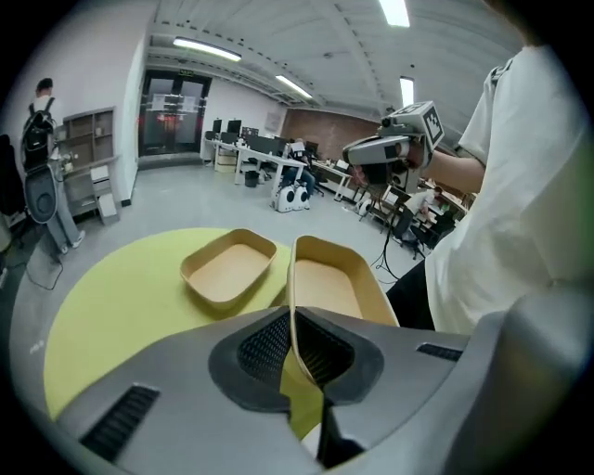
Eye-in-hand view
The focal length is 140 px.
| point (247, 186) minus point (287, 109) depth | -5.8 ft |
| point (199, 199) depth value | 6.0 ft |
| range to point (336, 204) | 11.3 ft |
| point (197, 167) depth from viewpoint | 10.0 ft |
